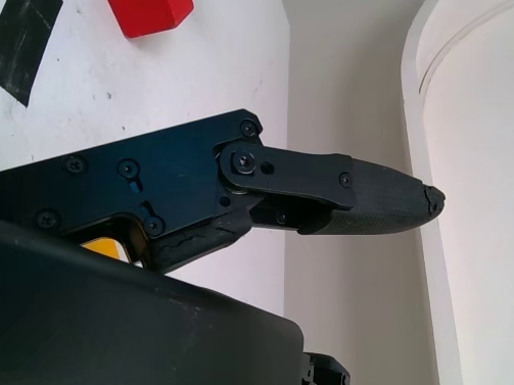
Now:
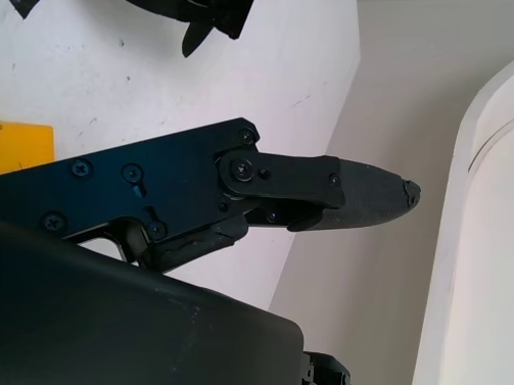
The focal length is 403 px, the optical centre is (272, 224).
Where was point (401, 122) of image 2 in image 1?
[341, 78]
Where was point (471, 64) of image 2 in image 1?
[390, 5]
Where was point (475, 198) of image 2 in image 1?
[431, 132]
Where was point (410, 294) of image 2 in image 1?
[399, 238]
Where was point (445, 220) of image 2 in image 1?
[414, 162]
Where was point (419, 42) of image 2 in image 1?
out of view
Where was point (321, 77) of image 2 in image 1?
[266, 59]
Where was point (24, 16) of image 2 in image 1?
[26, 104]
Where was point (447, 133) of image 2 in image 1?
[387, 77]
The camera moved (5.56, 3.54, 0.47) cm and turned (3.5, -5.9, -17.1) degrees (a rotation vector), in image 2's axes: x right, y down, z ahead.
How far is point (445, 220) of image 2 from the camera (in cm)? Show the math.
Match in image 1: (414, 162)
Lens distortion: small
Without the rotation = (414, 162) rotated by (-3.5, 5.9, 17.1) degrees = (470, 237)
Shift in x = 470 - 445 = 25 px
Pixels from centre = 470 - 272 = 198 px
Depth = (focal length * move right - pixels from centre * move ahead) / shift = (403 * 5.56 - 198 * 0.47) / 25 = (2240.68 - 93.06) / 25 = 2147.62 / 25 = 85.9 cm
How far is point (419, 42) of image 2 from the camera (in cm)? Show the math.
Match in image 1: out of view, so can't triangulate
Depth by eye ~ 128.5 cm
